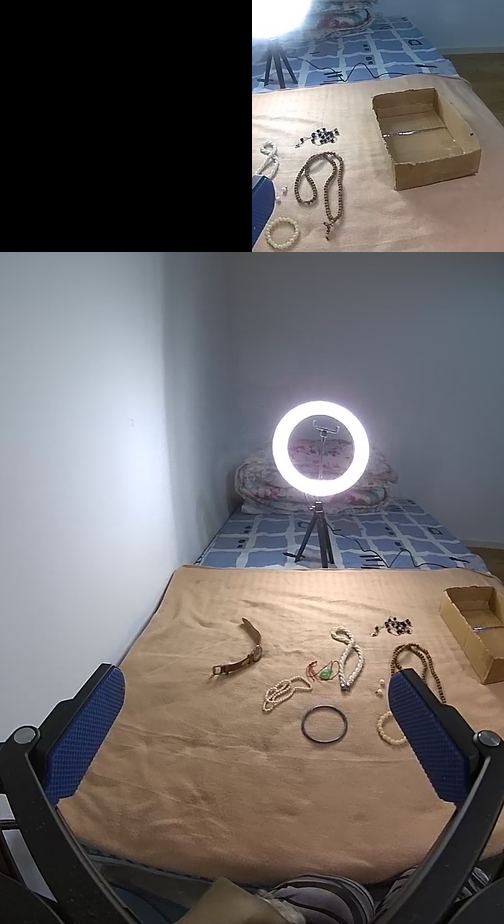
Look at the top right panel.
Quick check: width of the cardboard box at column 427, row 139? Reply in plain English. Edge to edge, the cardboard box at column 427, row 139 spans 181 mm.
Give me the range from the camera to the cardboard box at column 427, row 139. Reply in plain English. Along the camera's viewing axis, the cardboard box at column 427, row 139 is 611 mm out.
